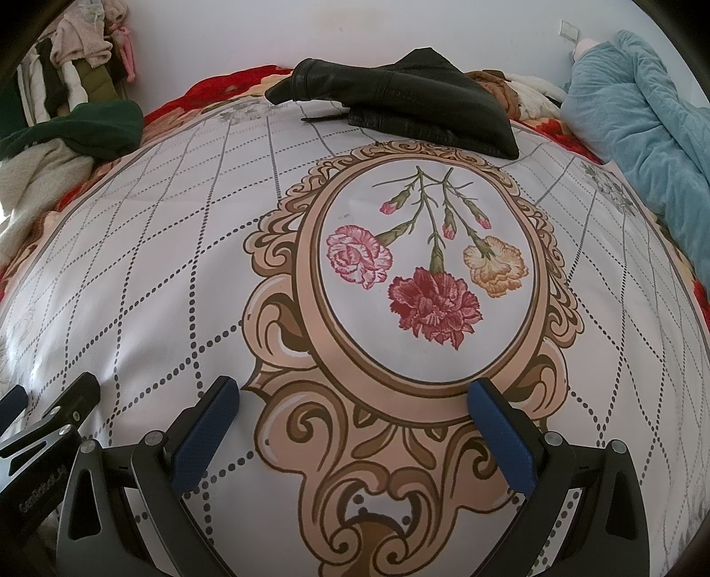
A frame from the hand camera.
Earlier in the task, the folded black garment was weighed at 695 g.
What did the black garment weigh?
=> 695 g
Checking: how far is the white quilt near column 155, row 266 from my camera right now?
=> about 15.1 cm
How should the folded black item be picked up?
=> Grip a folded edge and lift gently.
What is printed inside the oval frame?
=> A bunch of pink, red and yellowish flowers with green stems is printed there.
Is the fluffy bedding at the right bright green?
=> No, it's light blue.
